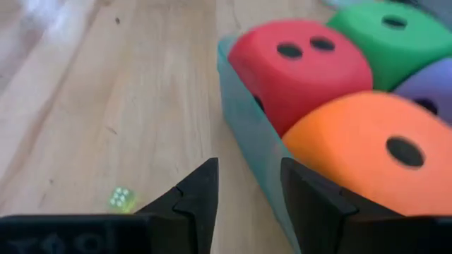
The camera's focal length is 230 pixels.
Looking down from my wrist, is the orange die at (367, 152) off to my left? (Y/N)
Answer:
N
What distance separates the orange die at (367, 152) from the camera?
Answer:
approximately 10.9 cm
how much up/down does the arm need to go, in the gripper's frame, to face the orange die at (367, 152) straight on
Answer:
0.7 cm up
